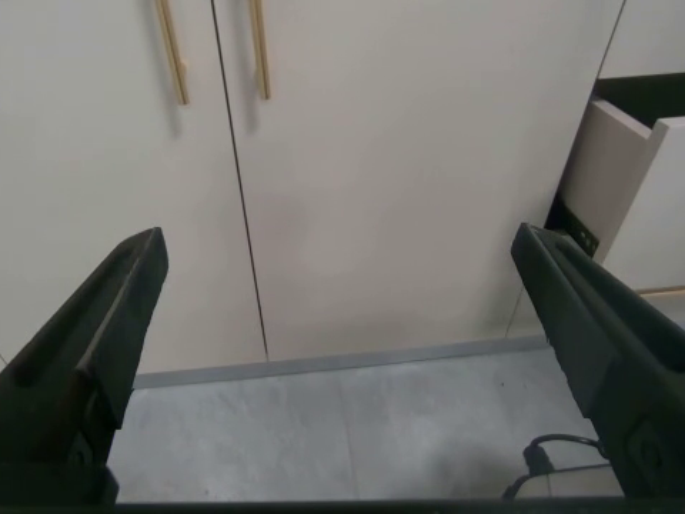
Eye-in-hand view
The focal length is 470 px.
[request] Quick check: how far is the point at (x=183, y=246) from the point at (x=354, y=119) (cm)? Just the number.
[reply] 26.1
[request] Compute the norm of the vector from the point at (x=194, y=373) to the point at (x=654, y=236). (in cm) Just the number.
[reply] 71.5
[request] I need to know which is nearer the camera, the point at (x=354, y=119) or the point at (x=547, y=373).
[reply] point at (x=354, y=119)
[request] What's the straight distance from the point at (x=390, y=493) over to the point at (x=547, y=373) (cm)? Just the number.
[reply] 37.9
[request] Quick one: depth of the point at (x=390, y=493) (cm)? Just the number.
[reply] 71.5
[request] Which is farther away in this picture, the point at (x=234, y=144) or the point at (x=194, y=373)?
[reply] point at (x=194, y=373)
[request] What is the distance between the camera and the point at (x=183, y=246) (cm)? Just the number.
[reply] 57.7
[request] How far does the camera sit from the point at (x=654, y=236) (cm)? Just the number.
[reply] 56.1
